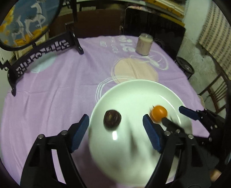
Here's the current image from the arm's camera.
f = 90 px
Measured from the camera, the point at (163, 122) is 0.144 m away.
When the big white plate located at (130, 89) and the point at (137, 27) are compared by distance to the camera, the closer is the big white plate located at (130, 89).
The camera sees the orange located at (158, 114) at a depth of 0.176 m.
Seen from the camera, of the dark purple fruit located at (112, 118) and the point at (113, 29) the further one is the point at (113, 29).
